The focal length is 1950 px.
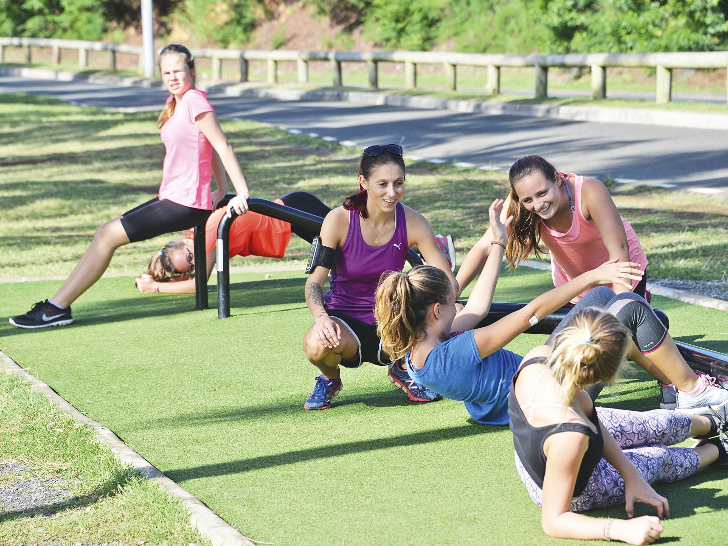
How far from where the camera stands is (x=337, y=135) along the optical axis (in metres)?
34.5

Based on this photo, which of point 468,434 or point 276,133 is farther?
point 276,133

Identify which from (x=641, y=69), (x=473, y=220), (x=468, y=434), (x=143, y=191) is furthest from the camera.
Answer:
(x=641, y=69)

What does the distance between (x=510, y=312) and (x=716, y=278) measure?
5.01 meters

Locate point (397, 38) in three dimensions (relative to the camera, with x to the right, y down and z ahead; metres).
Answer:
(1.32, -9.08, 75.43)

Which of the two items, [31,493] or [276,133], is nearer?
[31,493]

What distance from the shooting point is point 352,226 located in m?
10.0

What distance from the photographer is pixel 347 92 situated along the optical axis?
48.0 m

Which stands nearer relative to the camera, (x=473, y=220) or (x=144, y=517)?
(x=144, y=517)

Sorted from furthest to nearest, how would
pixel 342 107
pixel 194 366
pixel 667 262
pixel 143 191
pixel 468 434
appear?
pixel 342 107
pixel 143 191
pixel 667 262
pixel 194 366
pixel 468 434

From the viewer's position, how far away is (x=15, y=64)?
78.0m

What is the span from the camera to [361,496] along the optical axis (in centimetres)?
763

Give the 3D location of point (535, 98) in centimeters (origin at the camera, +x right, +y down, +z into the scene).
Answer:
(350, -357, 3983)

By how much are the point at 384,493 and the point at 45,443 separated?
2.01 metres

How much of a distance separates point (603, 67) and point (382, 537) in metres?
32.1

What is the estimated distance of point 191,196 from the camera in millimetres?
13105

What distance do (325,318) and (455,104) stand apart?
31.7 m

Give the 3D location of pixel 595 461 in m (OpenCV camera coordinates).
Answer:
(0.80, 0.65, 6.76)

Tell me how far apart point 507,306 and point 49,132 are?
95.8 feet

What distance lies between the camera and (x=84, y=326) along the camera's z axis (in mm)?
13647

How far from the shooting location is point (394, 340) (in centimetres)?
812

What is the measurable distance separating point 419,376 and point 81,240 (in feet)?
41.8

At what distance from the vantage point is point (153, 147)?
34.5 meters
